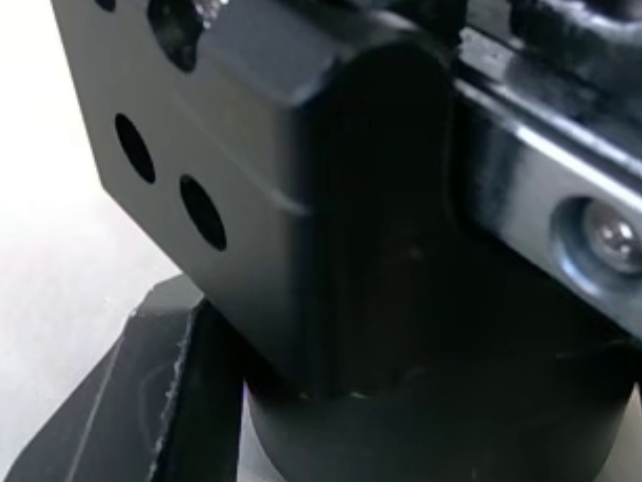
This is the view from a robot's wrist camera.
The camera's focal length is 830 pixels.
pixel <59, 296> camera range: 11.6 cm
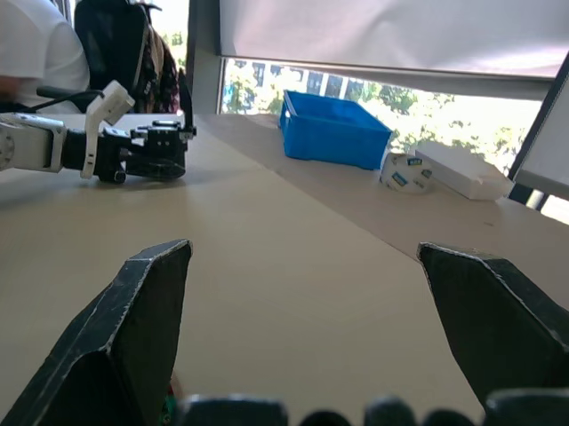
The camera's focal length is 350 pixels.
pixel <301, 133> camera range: 61.7 cm
